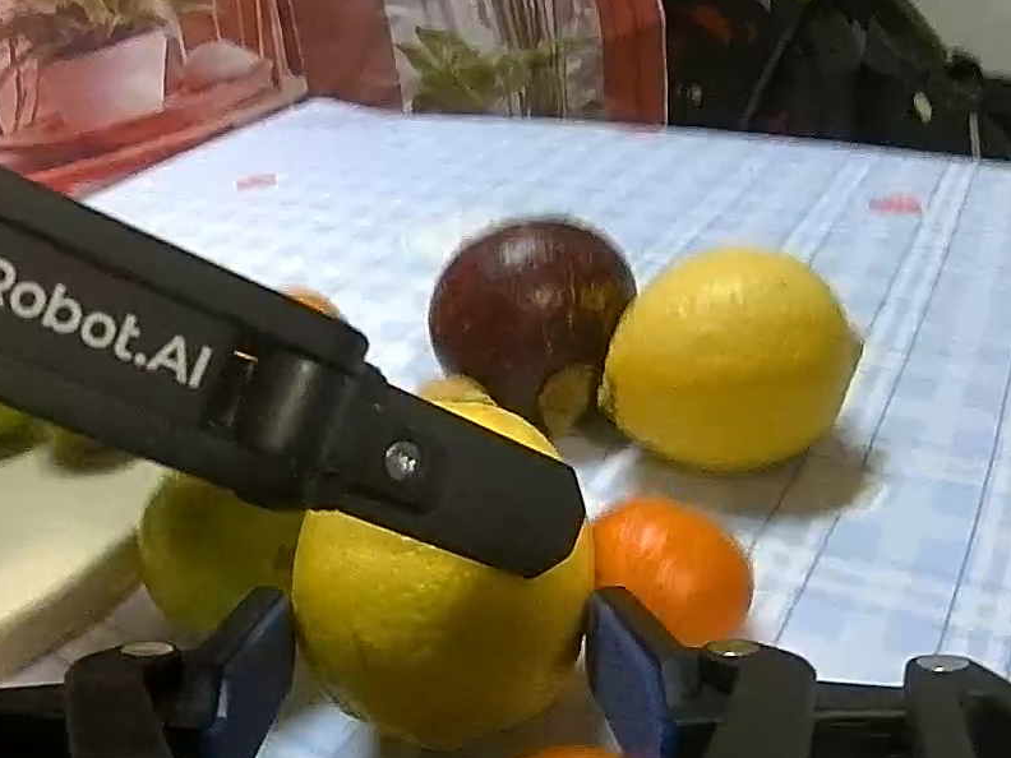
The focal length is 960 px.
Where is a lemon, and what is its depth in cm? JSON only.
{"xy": [735, 354], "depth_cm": 21.4}
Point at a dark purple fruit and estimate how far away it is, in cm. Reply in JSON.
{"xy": [522, 314], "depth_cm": 24.9}
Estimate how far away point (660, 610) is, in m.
0.163
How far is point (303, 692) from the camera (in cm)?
20.0
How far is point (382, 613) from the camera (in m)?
0.143
